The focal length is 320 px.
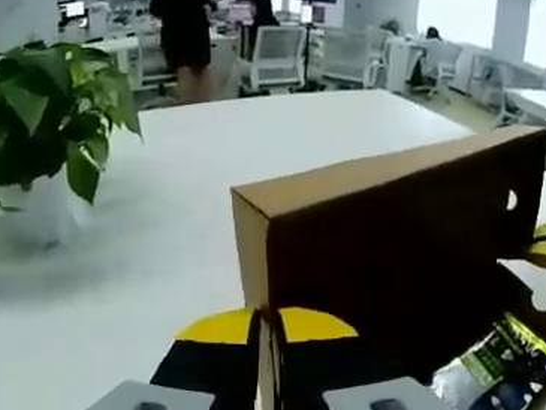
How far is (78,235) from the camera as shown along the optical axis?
0.435 m

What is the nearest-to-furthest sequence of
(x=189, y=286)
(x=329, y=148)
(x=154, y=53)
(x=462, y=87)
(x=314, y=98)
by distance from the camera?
(x=189, y=286) < (x=329, y=148) < (x=314, y=98) < (x=154, y=53) < (x=462, y=87)

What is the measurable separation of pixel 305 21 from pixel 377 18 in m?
2.905

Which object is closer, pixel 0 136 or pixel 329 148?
pixel 0 136

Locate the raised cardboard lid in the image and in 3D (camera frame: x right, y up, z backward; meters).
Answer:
[392, 208], at (0.065, -0.003, -0.164)

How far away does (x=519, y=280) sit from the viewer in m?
0.265

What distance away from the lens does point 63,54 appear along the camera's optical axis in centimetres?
27.5

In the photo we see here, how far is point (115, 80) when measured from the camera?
1.375 ft

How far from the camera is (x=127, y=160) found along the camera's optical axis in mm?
638

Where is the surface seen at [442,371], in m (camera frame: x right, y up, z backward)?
(0.148, -0.152, -0.223)

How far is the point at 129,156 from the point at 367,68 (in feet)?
9.487

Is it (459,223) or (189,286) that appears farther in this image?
(189,286)

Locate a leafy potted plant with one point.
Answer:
[26,133]

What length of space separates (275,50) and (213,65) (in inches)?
24.87

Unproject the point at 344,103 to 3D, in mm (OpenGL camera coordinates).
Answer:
(246, 339, -1019)

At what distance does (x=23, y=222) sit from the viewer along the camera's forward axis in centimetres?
36.0

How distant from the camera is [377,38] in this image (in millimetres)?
3565

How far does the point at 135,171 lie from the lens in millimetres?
606

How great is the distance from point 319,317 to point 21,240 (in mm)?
526
